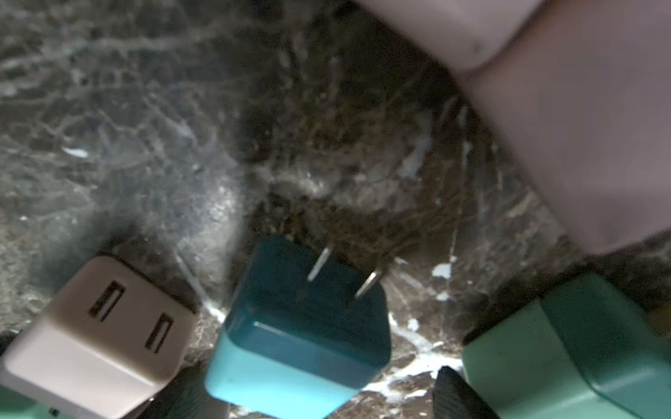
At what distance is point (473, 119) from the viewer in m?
0.069

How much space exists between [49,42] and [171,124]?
1.11 inches

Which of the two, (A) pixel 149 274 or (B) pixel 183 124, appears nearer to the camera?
(B) pixel 183 124

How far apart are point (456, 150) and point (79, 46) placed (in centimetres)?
8.6

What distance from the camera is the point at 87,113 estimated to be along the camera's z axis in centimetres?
6.9

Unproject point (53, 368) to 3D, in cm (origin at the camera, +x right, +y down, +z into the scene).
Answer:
(-8.0, 4.2, 8.3)

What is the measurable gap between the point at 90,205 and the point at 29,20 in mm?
45

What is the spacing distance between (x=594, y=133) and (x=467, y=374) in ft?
0.292

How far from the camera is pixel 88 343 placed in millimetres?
80

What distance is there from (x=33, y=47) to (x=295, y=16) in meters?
0.058

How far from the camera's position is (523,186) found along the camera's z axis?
0.077 metres

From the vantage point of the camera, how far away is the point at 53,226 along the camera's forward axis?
0.293ft

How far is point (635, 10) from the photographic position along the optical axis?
0.036 metres

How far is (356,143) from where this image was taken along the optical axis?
0.072 m

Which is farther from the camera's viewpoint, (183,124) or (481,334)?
(481,334)

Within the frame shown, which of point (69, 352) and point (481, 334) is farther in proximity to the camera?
point (481, 334)

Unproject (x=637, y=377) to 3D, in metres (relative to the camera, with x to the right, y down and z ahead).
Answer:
(0.068, 0.035, 0.075)

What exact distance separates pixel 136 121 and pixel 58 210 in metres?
0.043

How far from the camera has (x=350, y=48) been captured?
2.40 inches

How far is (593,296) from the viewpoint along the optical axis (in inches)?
3.34

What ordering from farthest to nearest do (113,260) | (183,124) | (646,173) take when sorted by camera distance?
1. (113,260)
2. (183,124)
3. (646,173)

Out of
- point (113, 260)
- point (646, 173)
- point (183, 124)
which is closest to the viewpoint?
point (646, 173)

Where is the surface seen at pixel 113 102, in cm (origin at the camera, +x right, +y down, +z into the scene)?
(-5.2, -2.4, 6.8)
